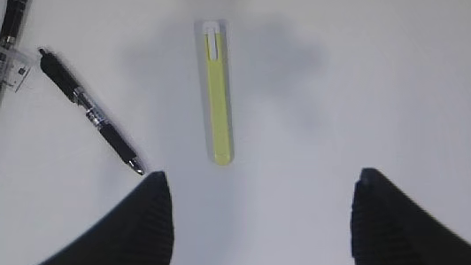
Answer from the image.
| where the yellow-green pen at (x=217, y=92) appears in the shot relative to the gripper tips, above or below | Above. |
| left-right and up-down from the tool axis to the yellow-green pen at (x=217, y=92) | Left 0.032 m, then down 0.086 m. |
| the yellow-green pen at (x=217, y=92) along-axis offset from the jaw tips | 0.248 m. |
